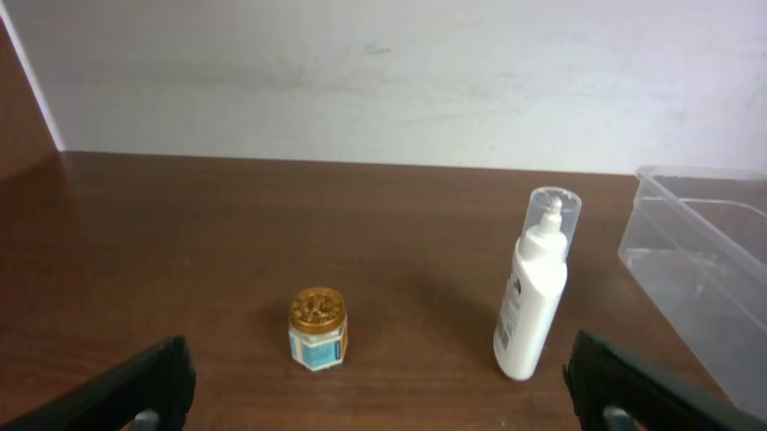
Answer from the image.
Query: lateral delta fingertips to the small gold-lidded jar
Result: 5 centimetres to the left, approximately.
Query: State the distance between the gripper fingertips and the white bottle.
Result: Approximately 17 centimetres.
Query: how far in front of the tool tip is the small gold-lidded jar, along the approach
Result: 13 centimetres.
